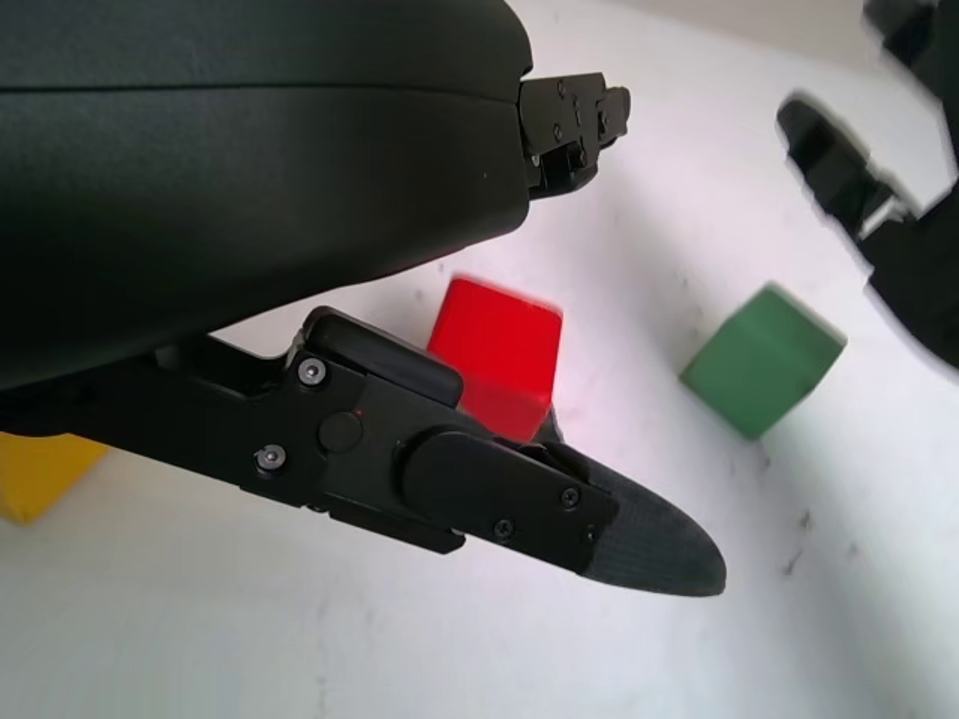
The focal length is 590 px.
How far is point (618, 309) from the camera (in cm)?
30.5
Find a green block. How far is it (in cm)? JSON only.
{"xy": [773, 351], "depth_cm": 24.9}
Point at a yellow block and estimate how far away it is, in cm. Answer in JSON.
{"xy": [41, 468], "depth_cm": 15.9}
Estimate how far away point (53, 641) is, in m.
0.151
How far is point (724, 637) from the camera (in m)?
0.212
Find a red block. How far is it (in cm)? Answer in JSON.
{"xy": [498, 336], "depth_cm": 19.8}
